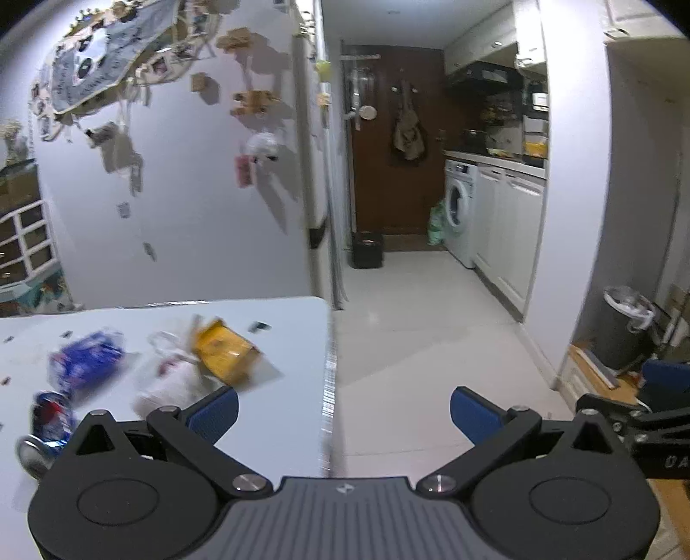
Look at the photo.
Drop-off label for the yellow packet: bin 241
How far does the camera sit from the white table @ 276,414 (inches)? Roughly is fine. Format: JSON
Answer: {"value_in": 12}
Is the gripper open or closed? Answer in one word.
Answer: Open
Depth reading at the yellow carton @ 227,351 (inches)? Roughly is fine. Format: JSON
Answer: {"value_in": 14}
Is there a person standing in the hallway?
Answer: No, nobody is there.
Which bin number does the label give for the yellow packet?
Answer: The label gives bin 241.
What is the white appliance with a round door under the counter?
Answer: A washing machine.
